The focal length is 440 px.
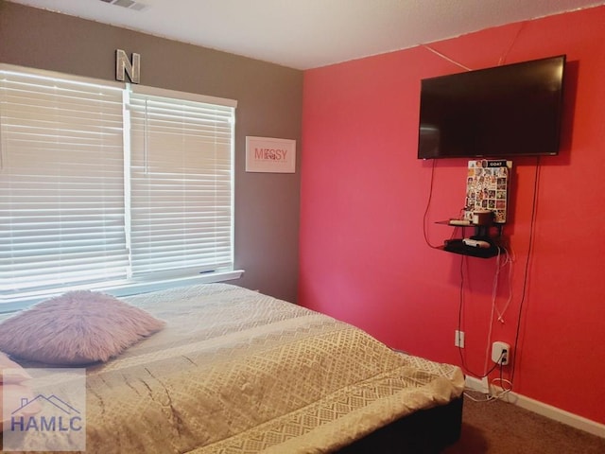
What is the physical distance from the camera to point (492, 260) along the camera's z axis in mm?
2781

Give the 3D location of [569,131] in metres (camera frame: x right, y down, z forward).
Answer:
(1.49, -0.53, 2.44)

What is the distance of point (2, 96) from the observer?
2547 mm

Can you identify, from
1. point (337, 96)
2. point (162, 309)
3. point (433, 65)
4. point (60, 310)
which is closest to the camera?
point (60, 310)

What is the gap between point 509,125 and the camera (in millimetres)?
2572

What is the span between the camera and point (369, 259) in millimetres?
3535

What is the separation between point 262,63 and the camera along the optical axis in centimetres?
364

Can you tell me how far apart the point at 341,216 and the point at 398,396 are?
6.50 feet

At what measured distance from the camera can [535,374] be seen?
2.65 m

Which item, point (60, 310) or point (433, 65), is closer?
point (60, 310)

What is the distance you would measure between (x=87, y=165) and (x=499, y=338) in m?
2.89

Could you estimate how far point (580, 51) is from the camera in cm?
238

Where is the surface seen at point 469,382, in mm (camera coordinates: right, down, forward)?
(1124, 1048, 2947)

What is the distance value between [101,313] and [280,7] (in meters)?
1.90

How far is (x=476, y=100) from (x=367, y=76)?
102cm

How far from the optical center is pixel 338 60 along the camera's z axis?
357cm

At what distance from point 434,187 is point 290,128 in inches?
57.4

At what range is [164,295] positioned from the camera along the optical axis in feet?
8.79

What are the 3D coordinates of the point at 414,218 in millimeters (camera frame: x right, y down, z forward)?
(820, -66, 3201)

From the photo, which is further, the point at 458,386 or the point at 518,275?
the point at 518,275

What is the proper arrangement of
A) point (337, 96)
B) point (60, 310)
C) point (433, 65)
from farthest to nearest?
point (337, 96) > point (433, 65) > point (60, 310)

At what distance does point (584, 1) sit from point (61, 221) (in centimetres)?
327
